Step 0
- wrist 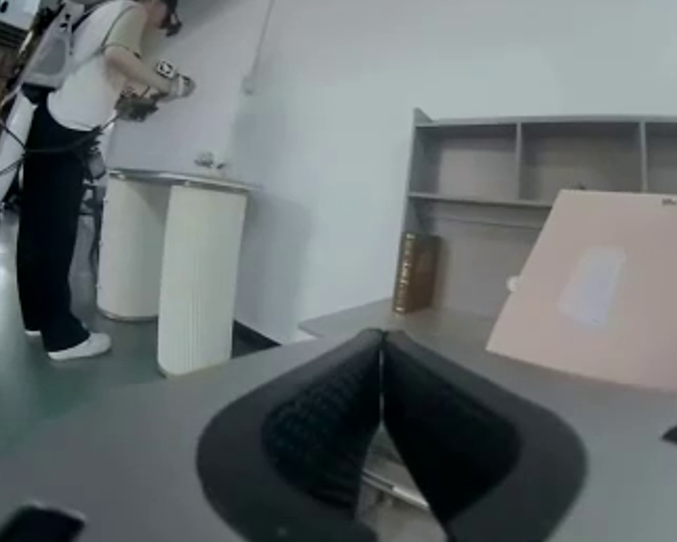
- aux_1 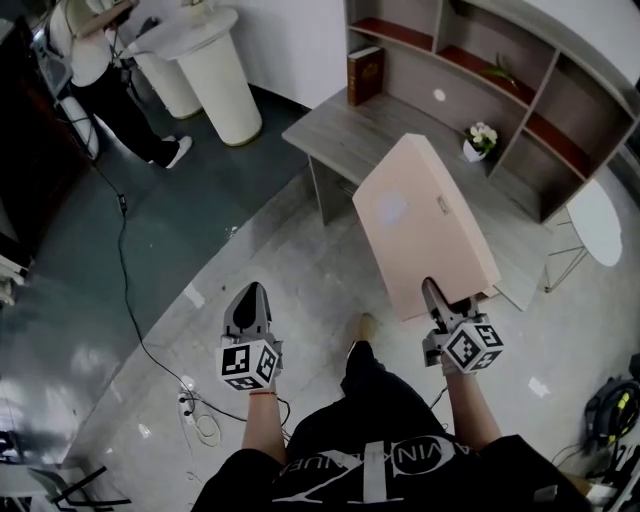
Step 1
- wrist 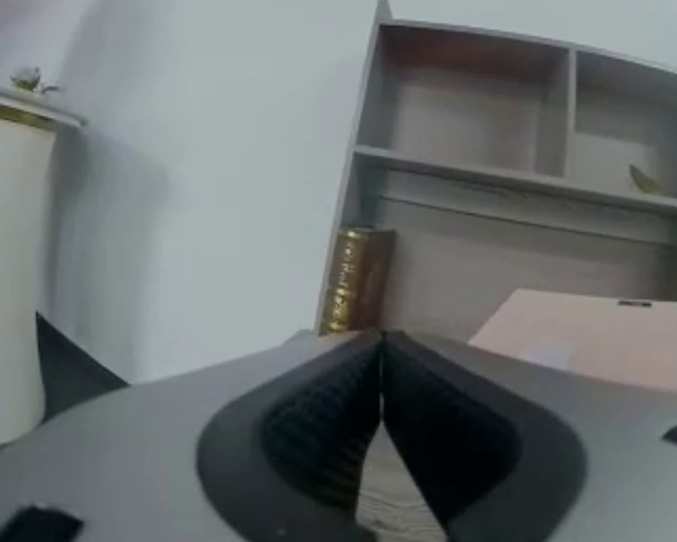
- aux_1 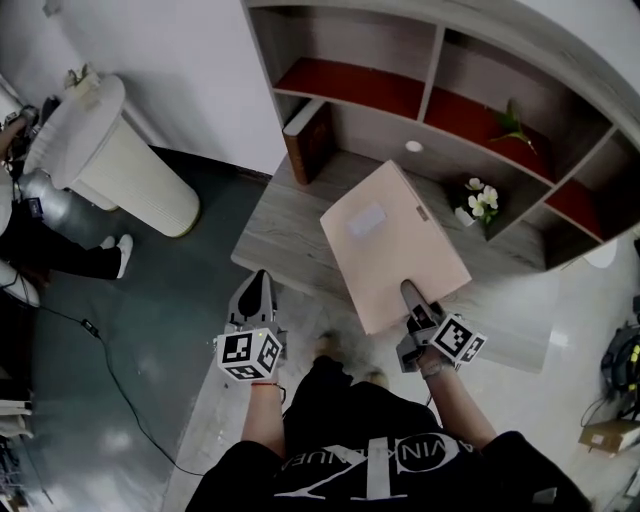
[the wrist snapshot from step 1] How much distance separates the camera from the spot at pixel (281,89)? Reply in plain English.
The camera is 0.59 m from the spot at pixel (281,89).
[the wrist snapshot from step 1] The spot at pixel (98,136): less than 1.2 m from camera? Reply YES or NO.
YES
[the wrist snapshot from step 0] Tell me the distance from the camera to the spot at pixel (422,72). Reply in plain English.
I'd say 0.94 m.
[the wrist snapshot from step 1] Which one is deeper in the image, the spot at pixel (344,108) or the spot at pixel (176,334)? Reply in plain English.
The spot at pixel (176,334) is further.
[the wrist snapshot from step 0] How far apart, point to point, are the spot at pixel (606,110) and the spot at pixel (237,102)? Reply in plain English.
Around 1.74 m, point to point.
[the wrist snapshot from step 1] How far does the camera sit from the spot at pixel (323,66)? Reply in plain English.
It's 0.55 m away.
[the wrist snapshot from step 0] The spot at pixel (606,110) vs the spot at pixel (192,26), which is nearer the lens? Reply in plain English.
The spot at pixel (606,110) is the nearer one.
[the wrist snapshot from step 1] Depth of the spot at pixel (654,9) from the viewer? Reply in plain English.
Approximately 0.32 m.
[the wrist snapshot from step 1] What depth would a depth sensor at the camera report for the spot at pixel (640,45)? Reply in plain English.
That's 0.36 m.
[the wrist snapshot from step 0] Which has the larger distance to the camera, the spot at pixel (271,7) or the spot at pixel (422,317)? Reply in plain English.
I think the spot at pixel (271,7).
